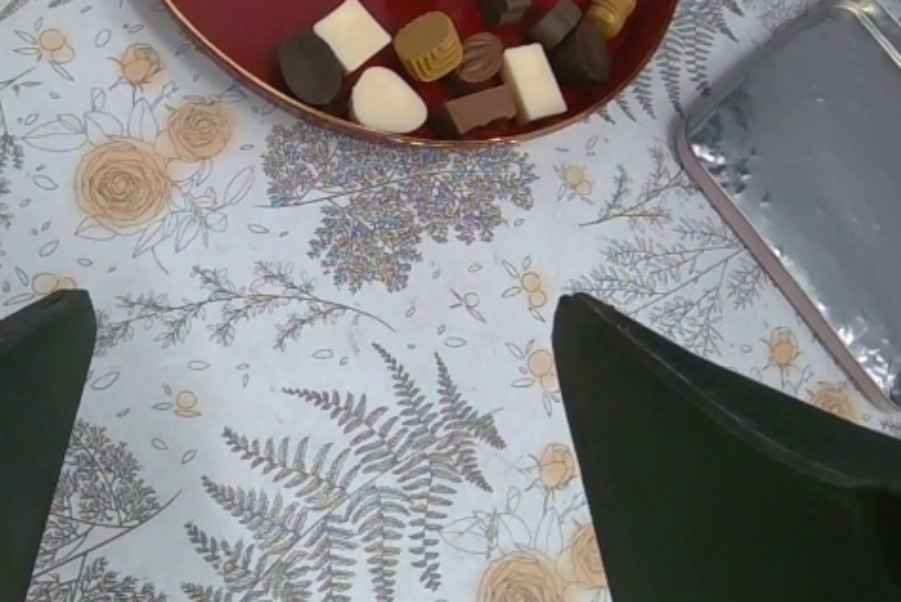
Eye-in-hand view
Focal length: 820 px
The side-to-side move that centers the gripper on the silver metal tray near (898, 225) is 12.0 in to the right.
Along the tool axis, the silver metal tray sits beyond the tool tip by 7.4 in.
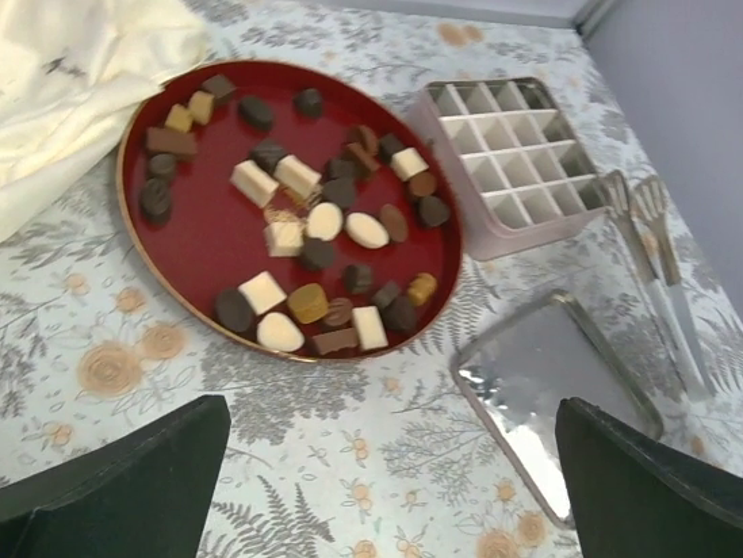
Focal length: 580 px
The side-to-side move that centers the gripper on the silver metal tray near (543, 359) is 5.5 in to the right.
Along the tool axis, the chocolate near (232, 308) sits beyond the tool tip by 8.2 in.
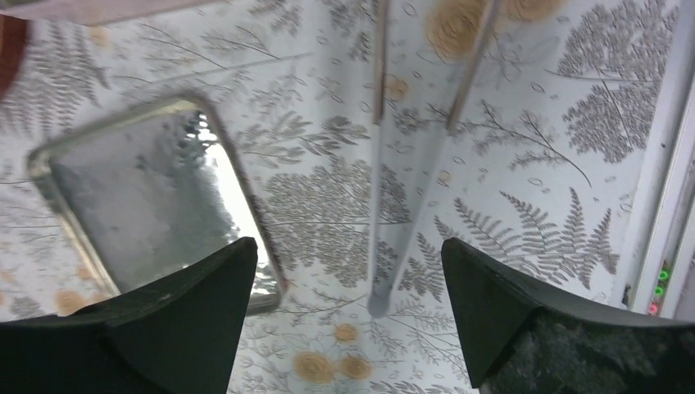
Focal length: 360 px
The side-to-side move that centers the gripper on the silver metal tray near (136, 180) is 6.9 in to the left.
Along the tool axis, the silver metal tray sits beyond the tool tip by 4.5 in.
